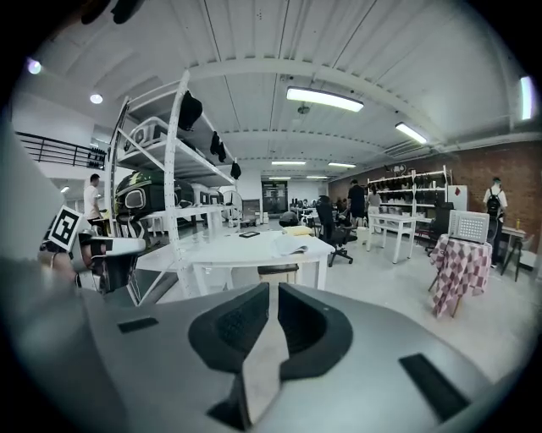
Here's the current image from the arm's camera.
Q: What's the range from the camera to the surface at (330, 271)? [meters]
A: 1.74 meters
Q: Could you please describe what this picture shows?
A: A fisheye view from a gripper shows a bright workshop-like room with white tables, metal shelving, chairs and several people in the background.
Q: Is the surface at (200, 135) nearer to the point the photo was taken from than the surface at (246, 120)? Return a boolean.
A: True
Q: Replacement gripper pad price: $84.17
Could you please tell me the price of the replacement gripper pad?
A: $84.17
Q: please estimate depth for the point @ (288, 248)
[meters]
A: 0.70 meters
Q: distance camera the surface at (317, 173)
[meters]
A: 4.74 meters
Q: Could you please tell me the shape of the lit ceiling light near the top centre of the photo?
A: It is a long, narrow rectangle.
